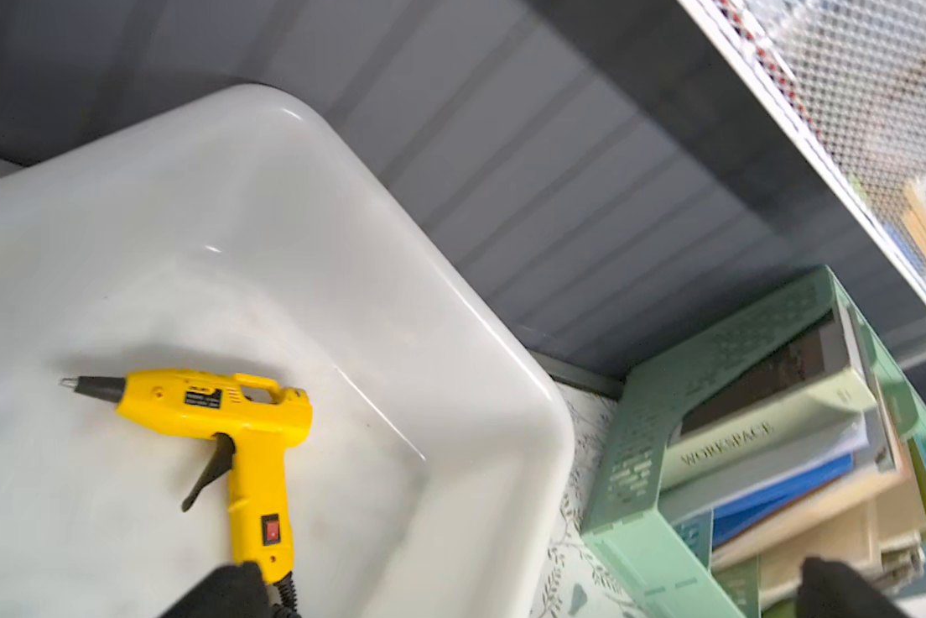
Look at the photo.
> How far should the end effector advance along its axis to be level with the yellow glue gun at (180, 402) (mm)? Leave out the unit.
190
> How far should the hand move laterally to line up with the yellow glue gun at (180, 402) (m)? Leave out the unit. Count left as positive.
0.193
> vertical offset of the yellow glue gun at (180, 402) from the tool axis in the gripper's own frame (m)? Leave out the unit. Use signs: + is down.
0.118
